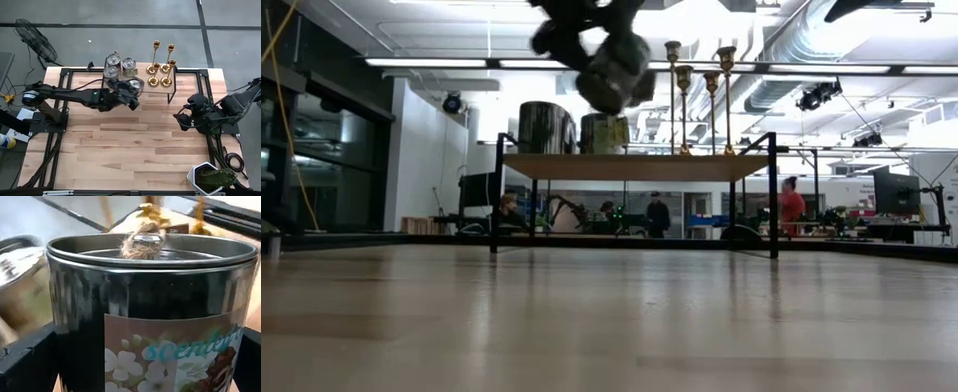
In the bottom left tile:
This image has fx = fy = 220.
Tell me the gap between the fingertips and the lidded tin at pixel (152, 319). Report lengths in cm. 5.1 centimeters
